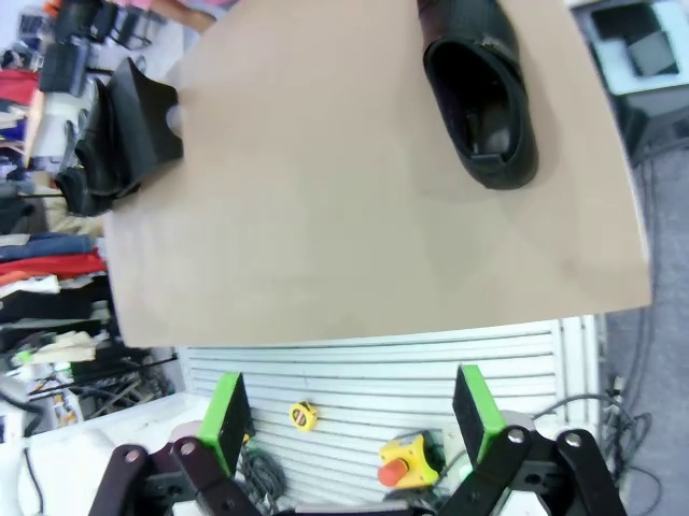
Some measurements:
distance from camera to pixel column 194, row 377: 1.05 m
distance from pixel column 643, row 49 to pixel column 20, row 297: 2.36 m
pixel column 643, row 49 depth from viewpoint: 0.55 m
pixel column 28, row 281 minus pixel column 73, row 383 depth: -0.90 m
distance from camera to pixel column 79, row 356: 1.58 m
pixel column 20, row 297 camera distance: 1.37 m
